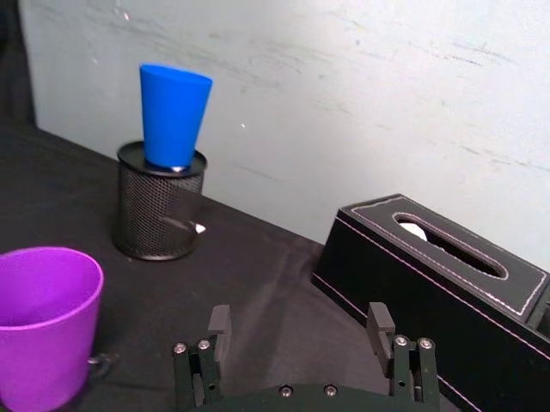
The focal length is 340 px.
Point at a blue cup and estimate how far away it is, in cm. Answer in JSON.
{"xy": [174, 93], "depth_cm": 27.8}
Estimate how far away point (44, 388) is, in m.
0.18
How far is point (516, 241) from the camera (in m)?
0.61
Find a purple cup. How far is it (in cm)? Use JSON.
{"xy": [50, 285], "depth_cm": 21.1}
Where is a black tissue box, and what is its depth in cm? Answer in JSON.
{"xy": [453, 289], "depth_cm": 26.4}
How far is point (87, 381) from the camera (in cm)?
21.9
